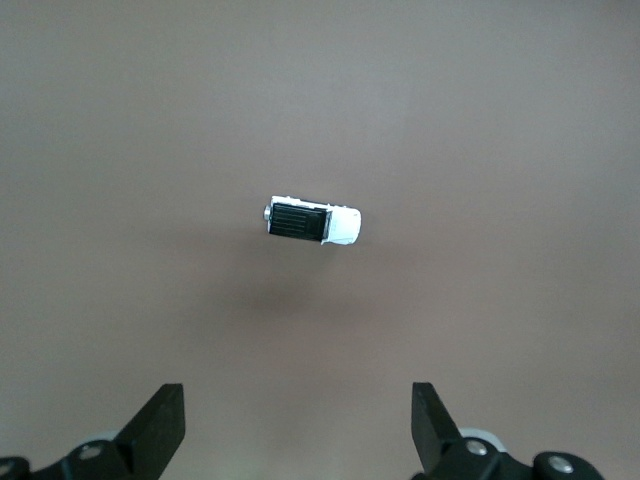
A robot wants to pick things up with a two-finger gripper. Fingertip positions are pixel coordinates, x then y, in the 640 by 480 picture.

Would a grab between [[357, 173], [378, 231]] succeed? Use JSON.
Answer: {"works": false, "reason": "misses"}

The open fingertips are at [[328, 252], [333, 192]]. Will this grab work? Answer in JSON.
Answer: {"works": true}

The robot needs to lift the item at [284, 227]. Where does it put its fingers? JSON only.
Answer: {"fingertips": [[309, 244], [317, 195]]}

